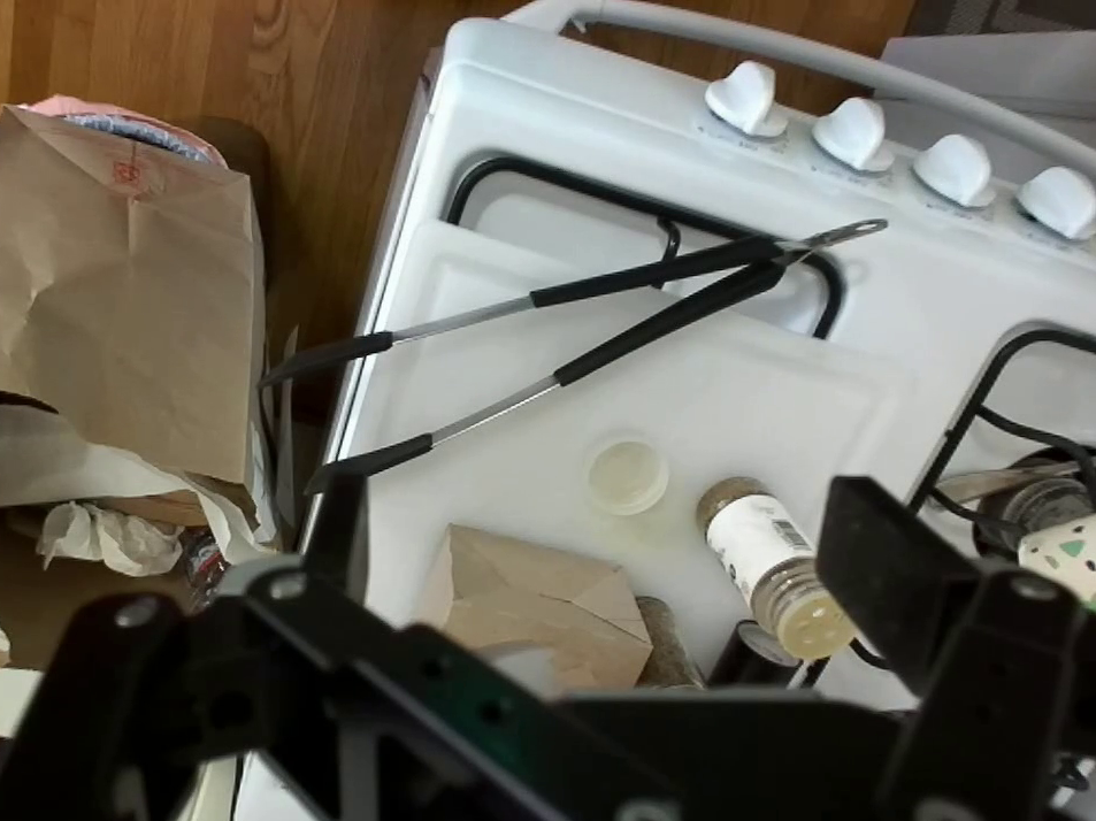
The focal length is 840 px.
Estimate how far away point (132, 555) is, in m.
0.72
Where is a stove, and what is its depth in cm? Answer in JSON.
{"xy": [932, 258], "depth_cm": 46.9}
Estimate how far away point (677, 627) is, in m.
0.50
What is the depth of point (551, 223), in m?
0.44
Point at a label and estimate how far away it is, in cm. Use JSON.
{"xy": [759, 538], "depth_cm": 42.3}
